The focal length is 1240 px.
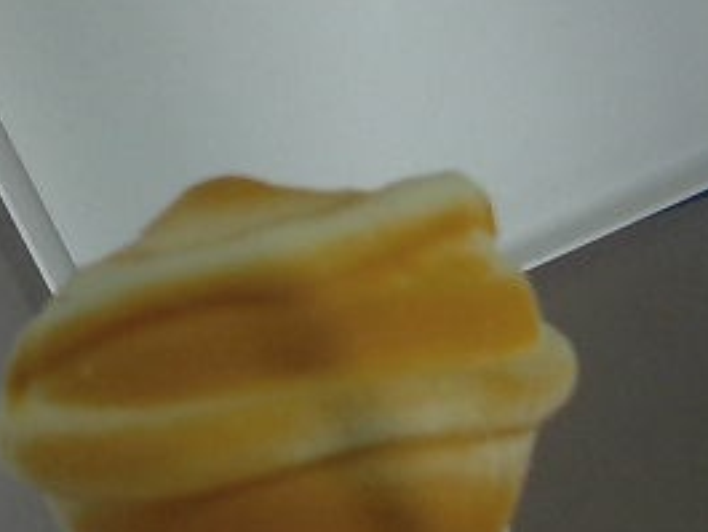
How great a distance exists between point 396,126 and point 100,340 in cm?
34.2

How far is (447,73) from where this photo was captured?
459 mm

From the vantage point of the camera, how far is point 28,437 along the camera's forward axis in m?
0.128

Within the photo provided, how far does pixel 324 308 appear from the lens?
0.127m

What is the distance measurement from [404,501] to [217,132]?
0.335m

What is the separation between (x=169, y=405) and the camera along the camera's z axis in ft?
0.408

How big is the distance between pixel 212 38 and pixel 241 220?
12.46 inches

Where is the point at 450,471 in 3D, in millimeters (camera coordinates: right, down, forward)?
(10, 21, 129)

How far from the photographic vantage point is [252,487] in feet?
0.410

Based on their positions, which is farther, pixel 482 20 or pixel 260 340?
pixel 482 20

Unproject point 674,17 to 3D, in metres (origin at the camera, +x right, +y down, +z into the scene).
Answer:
(0.115, -0.090, 0.466)

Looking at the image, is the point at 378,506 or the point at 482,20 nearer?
the point at 378,506

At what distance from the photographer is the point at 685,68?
18.62 inches

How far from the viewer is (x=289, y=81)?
0.449 m

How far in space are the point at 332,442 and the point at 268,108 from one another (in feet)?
1.101

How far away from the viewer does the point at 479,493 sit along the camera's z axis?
13.2 cm

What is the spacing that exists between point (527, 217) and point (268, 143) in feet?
0.337

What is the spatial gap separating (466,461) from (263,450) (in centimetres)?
2.1

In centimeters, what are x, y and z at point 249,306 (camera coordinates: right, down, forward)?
(-1.1, 0.4, 12.6)

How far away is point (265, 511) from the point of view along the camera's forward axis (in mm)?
125
